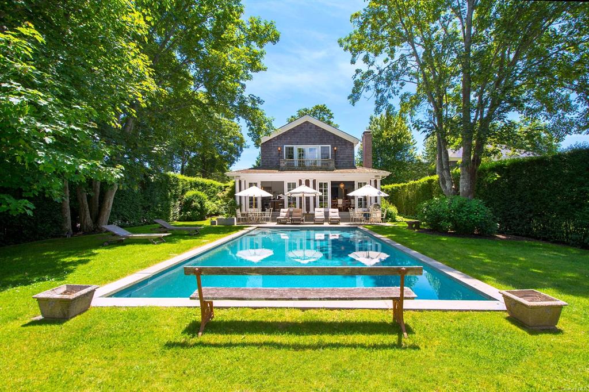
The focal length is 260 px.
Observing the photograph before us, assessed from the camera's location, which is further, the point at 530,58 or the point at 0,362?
the point at 530,58

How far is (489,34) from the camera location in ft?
36.4

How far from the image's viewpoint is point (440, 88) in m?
13.0

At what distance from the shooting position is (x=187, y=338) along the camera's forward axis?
3.31 metres

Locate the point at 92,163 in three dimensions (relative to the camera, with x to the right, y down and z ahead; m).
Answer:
(-5.03, -0.81, 6.40)

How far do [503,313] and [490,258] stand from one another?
4.13 m

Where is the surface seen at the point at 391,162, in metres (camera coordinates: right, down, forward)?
(13.50, -4.61, 35.84)

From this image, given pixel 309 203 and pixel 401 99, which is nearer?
pixel 401 99

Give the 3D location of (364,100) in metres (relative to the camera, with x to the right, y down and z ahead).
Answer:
(4.30, -5.81, 15.71)

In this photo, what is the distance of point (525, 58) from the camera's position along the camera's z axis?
10500mm

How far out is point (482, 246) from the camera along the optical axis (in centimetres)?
898

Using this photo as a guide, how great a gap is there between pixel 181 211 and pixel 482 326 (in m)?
20.9

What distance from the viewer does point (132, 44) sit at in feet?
29.1

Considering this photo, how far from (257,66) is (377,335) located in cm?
1783

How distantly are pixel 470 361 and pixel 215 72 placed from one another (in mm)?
16522

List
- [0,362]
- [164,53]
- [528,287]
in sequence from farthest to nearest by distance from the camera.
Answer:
[164,53]
[528,287]
[0,362]

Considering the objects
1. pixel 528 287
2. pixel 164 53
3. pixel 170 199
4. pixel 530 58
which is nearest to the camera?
pixel 528 287

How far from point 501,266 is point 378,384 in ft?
19.4

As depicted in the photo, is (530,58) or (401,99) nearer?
(530,58)

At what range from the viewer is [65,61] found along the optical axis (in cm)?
751

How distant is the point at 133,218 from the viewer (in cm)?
1703

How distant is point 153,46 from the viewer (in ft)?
43.7

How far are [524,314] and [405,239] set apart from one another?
7.30 metres
